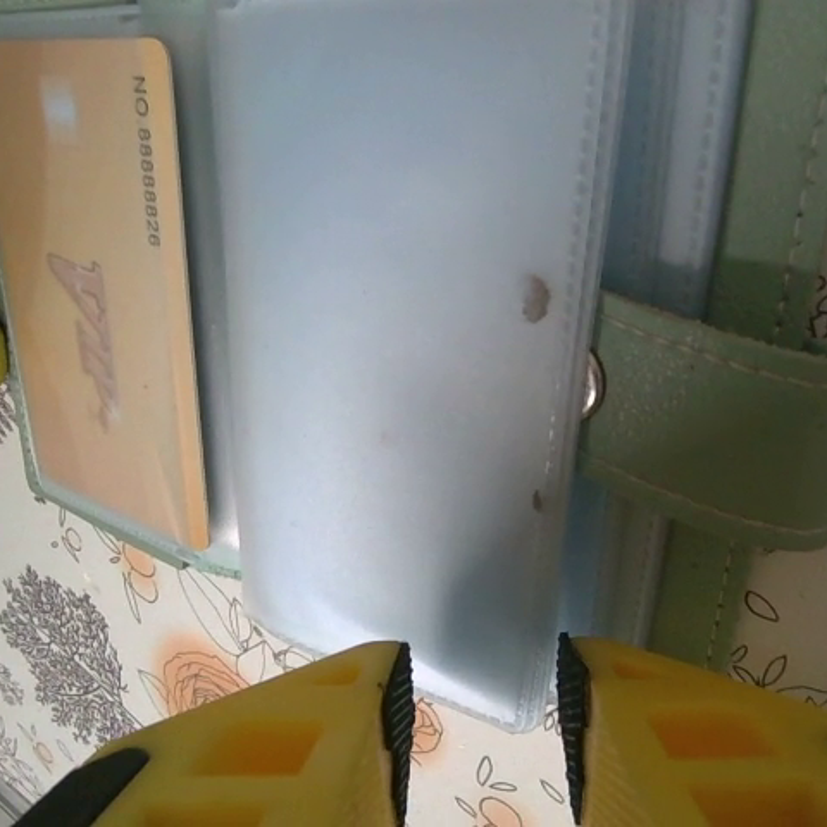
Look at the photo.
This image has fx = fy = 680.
Operator: As the gripper's camera sees it, which way, up or down, to aim at the tan card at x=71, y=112?
Robot: up
Operator: What three-part shift, in the hand's frame, reaches the green strap at x=741, y=448, in cm?
Robot: right by 2.8, up by 3.7, back by 0.4
Operator: You're trying to reach the tan card. Move left or right?
Robot: left
Operator: how far is the tan card in front of gripper along the direction its pointing
Measure in cm.
Robot: 5.2
